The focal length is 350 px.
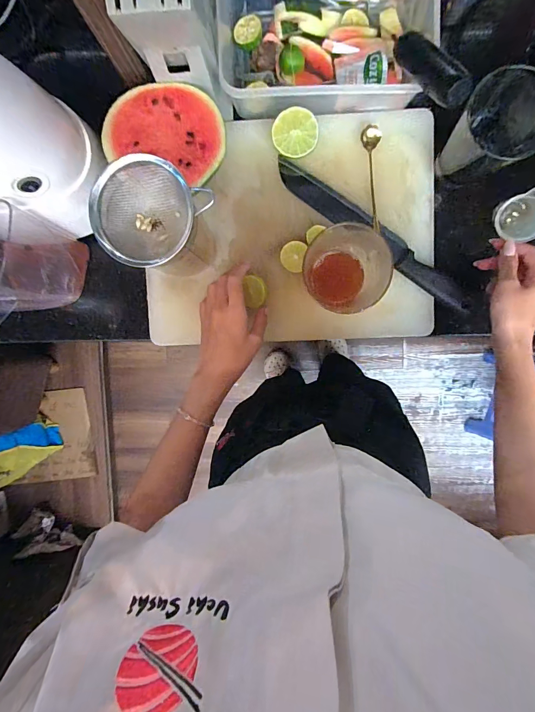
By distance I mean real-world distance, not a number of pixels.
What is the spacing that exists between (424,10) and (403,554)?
0.592m

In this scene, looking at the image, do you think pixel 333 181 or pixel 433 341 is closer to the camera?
pixel 333 181

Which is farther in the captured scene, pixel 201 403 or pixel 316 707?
pixel 201 403

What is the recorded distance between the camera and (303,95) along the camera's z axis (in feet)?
1.512

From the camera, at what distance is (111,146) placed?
41.5 cm

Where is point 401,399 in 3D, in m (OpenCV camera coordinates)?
(0.521, 0.168, 1.376)

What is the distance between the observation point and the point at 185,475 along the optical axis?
410mm

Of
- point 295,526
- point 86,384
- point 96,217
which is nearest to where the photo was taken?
point 295,526

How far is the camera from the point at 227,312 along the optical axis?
42.5 centimetres

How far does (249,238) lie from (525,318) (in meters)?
0.347

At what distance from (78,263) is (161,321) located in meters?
0.140

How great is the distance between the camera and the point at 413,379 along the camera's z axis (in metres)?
1.359

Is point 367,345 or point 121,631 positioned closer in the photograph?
point 121,631

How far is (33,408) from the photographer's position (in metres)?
1.177

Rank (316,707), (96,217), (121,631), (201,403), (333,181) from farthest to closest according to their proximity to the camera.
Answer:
(333,181), (201,403), (96,217), (121,631), (316,707)

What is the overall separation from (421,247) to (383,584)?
1.345 feet

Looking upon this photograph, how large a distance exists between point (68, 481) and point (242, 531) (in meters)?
1.344

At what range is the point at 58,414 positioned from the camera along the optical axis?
1268 mm

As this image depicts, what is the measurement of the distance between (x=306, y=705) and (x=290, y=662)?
1.5cm

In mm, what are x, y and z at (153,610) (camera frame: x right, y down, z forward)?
(-63, 142, 197)

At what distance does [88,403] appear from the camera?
1.273 metres

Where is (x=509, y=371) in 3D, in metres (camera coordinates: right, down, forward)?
(0.272, 0.017, 0.397)

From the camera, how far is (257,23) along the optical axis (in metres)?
0.457
